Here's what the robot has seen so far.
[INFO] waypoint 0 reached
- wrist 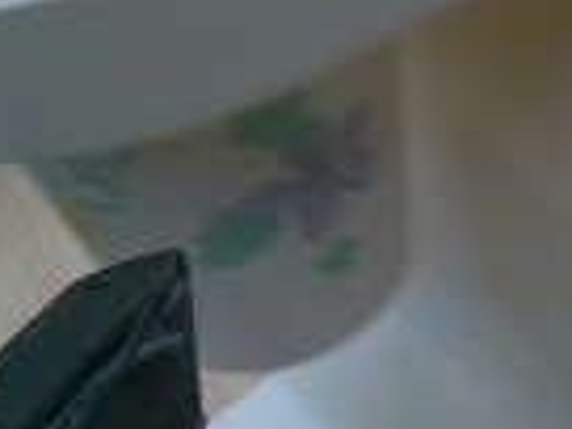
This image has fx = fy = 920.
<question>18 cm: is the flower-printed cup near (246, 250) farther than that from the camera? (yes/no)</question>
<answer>No.</answer>
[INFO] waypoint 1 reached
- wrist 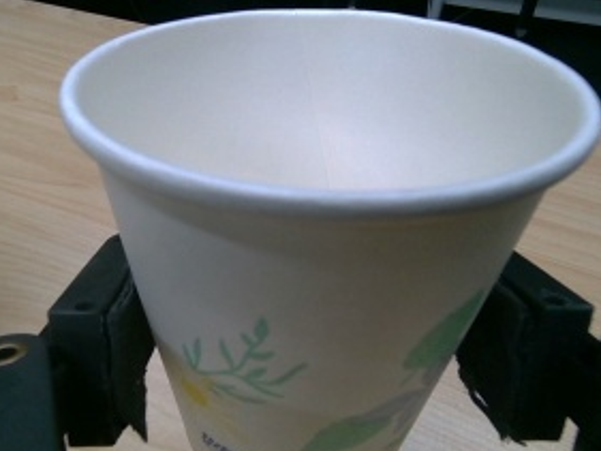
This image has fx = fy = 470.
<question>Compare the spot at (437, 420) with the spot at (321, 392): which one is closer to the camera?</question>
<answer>The spot at (321, 392), I think.</answer>
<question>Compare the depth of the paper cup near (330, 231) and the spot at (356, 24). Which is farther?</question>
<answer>The spot at (356, 24).</answer>
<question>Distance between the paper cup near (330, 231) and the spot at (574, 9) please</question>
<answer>My estimate is 166.0 cm.</answer>
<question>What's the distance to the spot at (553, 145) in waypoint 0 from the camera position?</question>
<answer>It's 16.1 cm away.</answer>
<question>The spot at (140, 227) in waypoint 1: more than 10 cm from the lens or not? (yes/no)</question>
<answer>No.</answer>
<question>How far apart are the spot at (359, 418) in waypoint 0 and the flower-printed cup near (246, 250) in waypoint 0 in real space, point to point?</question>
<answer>Looks like 12.7 cm.</answer>
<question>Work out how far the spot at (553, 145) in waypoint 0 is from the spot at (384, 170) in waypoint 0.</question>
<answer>Approximately 3.7 cm.</answer>
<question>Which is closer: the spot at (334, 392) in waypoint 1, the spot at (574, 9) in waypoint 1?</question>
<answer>Should be the spot at (334, 392) in waypoint 1.</answer>
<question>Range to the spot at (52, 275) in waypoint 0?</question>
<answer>Looks like 34.5 cm.</answer>
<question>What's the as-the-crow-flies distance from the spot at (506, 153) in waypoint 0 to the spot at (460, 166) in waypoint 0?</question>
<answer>About 2.4 cm.</answer>
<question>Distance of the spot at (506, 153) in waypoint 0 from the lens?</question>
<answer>Its depth is about 17.8 cm.</answer>
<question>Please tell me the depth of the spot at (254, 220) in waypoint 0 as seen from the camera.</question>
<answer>Depth: 13.6 cm.</answer>
